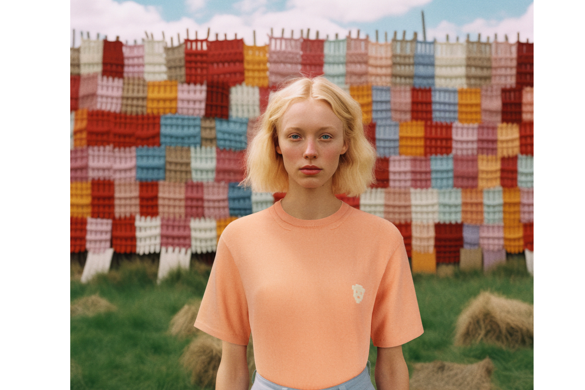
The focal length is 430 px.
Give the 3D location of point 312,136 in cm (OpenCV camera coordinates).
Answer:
(5, -16, 117)

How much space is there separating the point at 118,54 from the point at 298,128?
9.36 ft

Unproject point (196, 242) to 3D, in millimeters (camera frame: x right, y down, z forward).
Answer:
(-751, 374, 3364)

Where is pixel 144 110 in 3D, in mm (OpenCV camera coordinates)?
(-1200, -681, 3532)

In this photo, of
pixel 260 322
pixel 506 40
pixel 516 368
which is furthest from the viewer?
pixel 506 40

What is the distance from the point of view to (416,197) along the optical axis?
3.42m

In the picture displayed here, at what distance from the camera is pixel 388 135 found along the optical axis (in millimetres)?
3485

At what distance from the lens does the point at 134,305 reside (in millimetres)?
3171

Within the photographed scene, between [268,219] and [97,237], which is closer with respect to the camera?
[268,219]

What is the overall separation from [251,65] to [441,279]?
2225 mm

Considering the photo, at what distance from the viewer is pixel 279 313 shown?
3.88ft

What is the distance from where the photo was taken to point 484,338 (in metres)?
2.83

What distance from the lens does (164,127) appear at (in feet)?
11.5

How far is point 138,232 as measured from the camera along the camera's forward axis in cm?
347

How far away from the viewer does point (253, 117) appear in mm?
3449

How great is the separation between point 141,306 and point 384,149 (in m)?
2.23

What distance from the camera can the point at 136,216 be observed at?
349 cm

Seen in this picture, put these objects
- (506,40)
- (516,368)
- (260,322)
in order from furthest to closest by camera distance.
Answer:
(506,40) > (516,368) > (260,322)

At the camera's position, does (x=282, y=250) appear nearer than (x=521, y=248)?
Yes

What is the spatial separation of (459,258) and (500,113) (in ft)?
4.07

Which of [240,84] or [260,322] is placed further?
[240,84]

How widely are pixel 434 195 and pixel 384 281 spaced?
2.34m

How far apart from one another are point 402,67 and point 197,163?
5.93 feet
